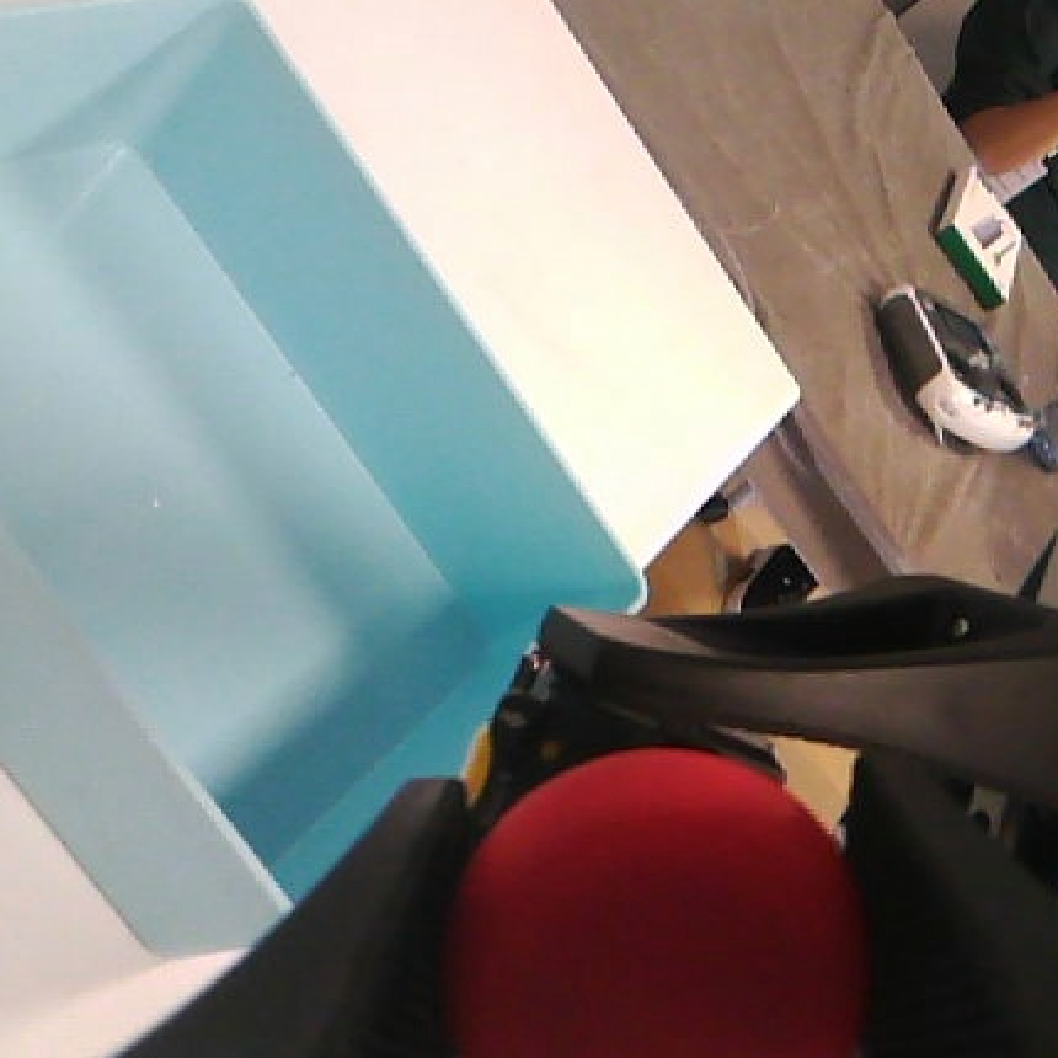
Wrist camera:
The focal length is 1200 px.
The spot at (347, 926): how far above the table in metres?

0.377 m

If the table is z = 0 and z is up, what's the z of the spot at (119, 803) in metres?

0.060 m

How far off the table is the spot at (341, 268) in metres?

0.062 m

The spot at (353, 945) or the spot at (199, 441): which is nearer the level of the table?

the spot at (199, 441)

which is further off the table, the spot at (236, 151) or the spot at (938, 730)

the spot at (938, 730)

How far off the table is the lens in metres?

0.455 m

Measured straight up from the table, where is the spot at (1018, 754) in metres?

0.384 m

